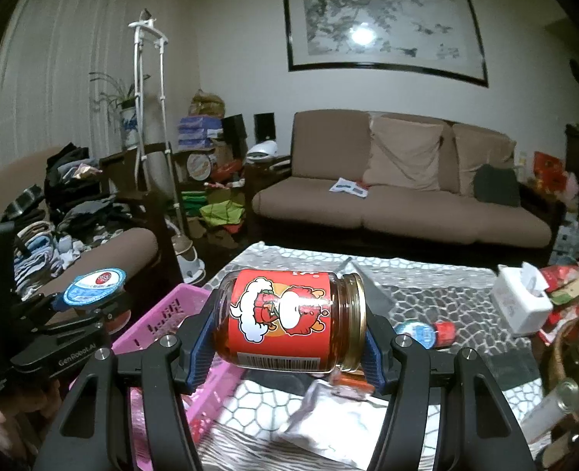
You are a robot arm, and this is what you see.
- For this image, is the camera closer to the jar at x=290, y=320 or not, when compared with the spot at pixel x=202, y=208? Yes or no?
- Yes.
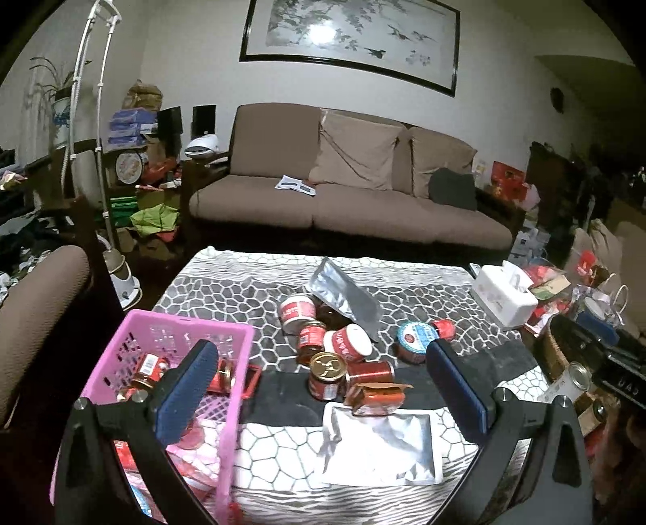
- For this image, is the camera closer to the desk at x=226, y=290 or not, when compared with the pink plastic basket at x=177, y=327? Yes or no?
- No.
